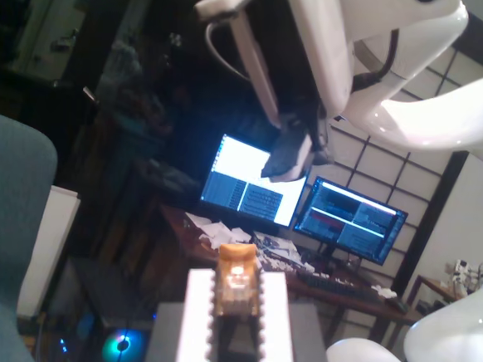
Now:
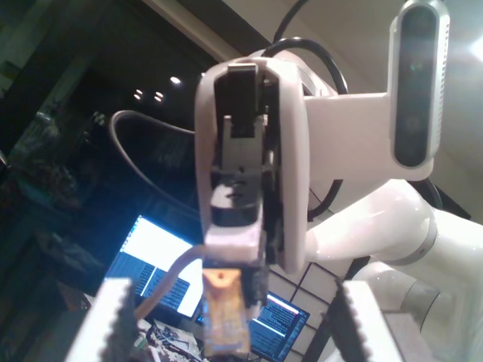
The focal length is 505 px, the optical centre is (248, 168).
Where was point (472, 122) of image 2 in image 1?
out of view
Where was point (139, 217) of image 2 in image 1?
[224, 136]
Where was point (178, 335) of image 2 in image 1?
[278, 244]
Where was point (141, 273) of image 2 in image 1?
[234, 189]
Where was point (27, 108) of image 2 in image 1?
[103, 40]
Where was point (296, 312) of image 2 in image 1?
[394, 213]
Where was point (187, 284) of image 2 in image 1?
[280, 195]
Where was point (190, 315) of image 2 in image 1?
[287, 224]
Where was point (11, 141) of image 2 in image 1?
[95, 76]
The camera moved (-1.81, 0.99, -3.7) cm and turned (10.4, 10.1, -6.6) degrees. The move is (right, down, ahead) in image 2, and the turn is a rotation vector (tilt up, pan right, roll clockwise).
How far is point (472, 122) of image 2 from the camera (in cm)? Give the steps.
Same point in image 1: out of view, so can't triangulate
Depth ≈ 259.8 cm
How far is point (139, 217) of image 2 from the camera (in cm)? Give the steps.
Same point in image 1: (224, 136)
Lens distortion: small
Corrected for the turn = (224, 136) rotated by (-10.4, -10.1, 6.6) degrees = (131, 220)
Disparity in x = 131 - 139 = -8 px, too small to triangulate
Depth ≈ 197.1 cm
